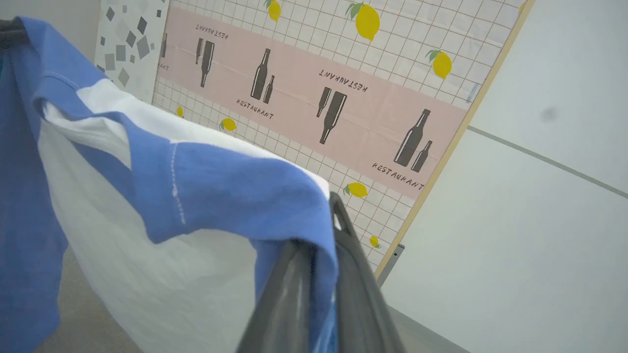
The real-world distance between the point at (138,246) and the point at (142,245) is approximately 0.4 centimetres.
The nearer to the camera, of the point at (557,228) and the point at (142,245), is the point at (142,245).
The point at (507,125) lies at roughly 78.9 centimetres from the camera.
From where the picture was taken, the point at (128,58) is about 114.1 centimetres away.
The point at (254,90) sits 91.6 centimetres from the camera.
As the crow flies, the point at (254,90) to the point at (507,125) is 89.0 centimetres.
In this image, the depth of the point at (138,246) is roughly 17.8 centimetres.
